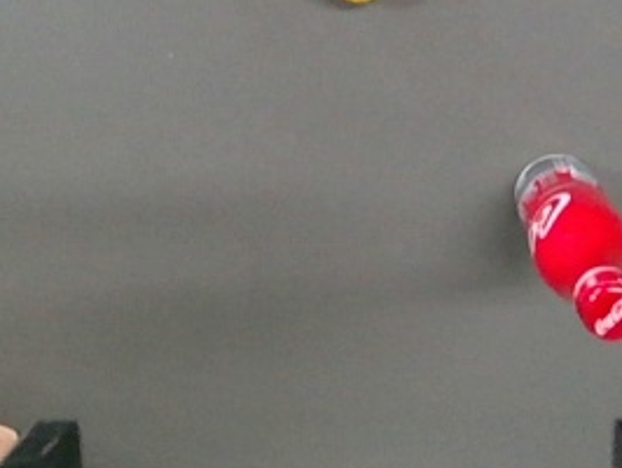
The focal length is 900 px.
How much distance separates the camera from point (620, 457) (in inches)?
5.19

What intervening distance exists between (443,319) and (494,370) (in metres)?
0.05

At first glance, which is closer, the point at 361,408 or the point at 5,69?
the point at 5,69

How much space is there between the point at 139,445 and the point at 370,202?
23.4 cm

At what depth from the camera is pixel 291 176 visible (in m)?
0.57

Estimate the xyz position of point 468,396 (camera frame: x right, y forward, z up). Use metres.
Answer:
(0.106, 0.606, -0.107)

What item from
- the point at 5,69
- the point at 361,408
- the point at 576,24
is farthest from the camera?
the point at 361,408

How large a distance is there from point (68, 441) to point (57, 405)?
51.1cm

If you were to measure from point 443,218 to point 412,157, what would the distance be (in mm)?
44

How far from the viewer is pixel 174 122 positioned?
0.57 m

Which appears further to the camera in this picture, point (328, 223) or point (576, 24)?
point (328, 223)

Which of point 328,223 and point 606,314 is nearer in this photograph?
point 606,314

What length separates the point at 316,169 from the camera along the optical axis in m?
0.57

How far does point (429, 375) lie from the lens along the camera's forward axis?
604 millimetres

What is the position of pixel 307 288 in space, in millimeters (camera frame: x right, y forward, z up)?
(-1, 594, -34)

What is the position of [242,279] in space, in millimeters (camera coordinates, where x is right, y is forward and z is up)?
(-43, 597, -28)

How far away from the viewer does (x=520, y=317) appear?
0.58m

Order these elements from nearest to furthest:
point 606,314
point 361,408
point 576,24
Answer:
1. point 606,314
2. point 576,24
3. point 361,408

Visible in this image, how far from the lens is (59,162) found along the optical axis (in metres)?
0.58

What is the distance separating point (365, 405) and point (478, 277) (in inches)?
4.59

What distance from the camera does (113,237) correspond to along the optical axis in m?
0.60

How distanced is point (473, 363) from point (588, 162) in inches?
6.01

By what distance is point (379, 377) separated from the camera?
60.9 centimetres
